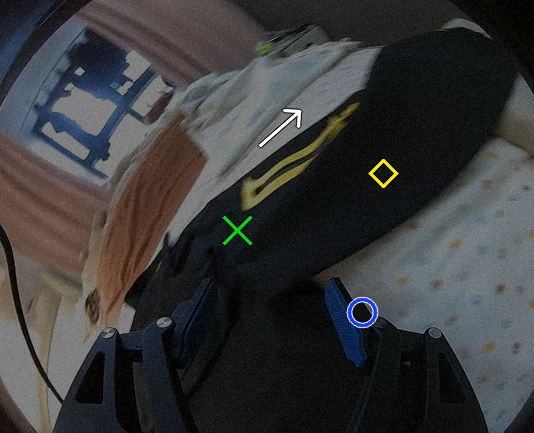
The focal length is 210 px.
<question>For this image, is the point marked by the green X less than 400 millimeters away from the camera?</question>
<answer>Yes.</answer>
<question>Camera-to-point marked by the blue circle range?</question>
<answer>79 millimeters.</answer>
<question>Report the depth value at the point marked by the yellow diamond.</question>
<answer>128 millimeters.</answer>
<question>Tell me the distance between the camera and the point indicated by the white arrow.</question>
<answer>292 millimeters.</answer>
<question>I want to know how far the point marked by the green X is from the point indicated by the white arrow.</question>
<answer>217 millimeters.</answer>
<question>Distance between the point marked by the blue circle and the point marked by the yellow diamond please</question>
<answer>101 millimeters.</answer>
